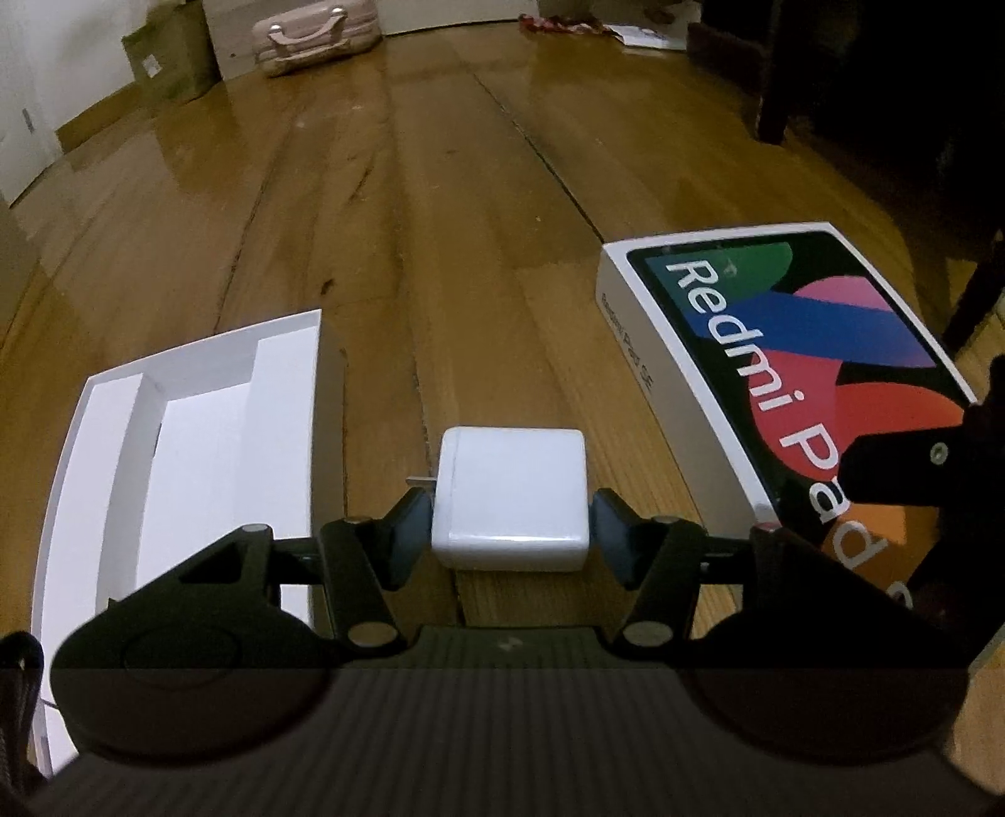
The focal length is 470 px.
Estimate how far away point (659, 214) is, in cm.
31.4
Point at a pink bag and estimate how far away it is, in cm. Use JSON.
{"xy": [319, 32], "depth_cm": 66.5}
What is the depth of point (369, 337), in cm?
24.9
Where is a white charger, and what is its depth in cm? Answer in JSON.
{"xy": [510, 506], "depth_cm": 14.6}
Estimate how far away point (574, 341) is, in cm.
24.0
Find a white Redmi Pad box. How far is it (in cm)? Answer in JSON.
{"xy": [190, 444], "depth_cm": 20.7}
